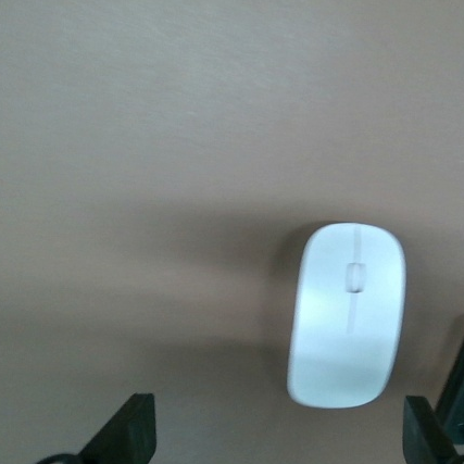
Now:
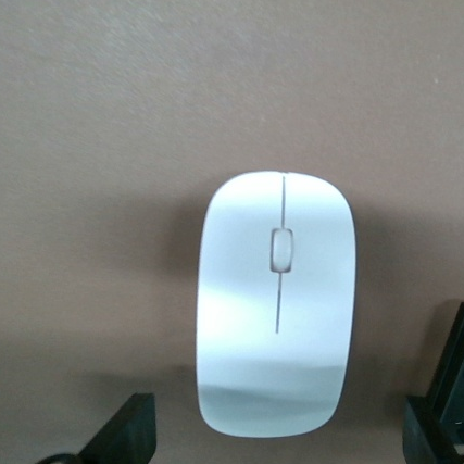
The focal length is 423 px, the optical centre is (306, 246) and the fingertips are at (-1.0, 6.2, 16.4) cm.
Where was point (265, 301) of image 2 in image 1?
[341, 312]
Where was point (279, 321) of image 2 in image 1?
[350, 326]
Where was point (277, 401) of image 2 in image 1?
[344, 381]
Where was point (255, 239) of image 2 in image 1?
[337, 269]
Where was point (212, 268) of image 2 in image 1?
[307, 288]
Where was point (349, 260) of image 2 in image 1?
[398, 287]
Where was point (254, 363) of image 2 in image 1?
[332, 353]
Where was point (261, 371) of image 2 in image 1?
[336, 358]
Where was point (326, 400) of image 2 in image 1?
[375, 385]
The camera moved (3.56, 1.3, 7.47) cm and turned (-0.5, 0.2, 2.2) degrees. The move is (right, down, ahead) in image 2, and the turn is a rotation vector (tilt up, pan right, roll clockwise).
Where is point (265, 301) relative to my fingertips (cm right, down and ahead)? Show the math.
In image 1: (341, 312)
Lens distortion: small
Without the rotation = (341, 312) rotated by (0.5, -0.2, -2.2) degrees = (342, 307)
Parallax in x = 342 - 265 = 77 px
Pixels from centre = 342 - 306 = 36 px
Depth = (focal length * move right - pixels from centre * move ahead) / parallax = (423 * 3.56 - 36 * 7.47) / 77 = (1505.88 - 268.92) / 77 = 1236.96 / 77 = 16.1 cm
Right of the camera = (x - centre x) * depth / focal length = (265 - 306) * 16.1 / 423 = -1.6 cm
Down from the camera = (y - centre y) * depth / focal length = (301 - 246) * 16.1 / 423 = 2.1 cm
From the fingertips = (right, down, depth) - fingertips = (-1.6, 2.1, 16.1) - (-1.0, 6.2, 16.4) = (-0.6, -4.1, -0.3) cm
Between the fingers? no
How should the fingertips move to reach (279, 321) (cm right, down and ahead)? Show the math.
In image 1: (350, 326)
Lens distortion: small
Without the rotation = (350, 326) rotated by (0.5, -0.2, -2.2) degrees = (351, 320)
Parallax in x = 351 - 279 = 72 px
Pixels from centre = 351 - 306 = 45 px
Depth = (focal length * move right - pixels from centre * move ahead) / parallax = (423 * 3.56 - 45 * 7.47) / 72 = (1505.88 - 336.15) / 72 = 1169.73 / 72 = 16.2 cm
Right of the camera = (x - centre x) * depth / focal length = (279 - 306) * 16.2 / 423 = -1.0 cm
Down from the camera = (y - centre y) * depth / focal length = (321 - 246) * 16.2 / 423 = 2.9 cm
From the fingertips = (right, down, depth) - fingertips = (-1.0, 2.9, 16.2) - (-1.0, 6.2, 16.4) = (0.0, -3.3, -0.2) cm
Between the fingers? no
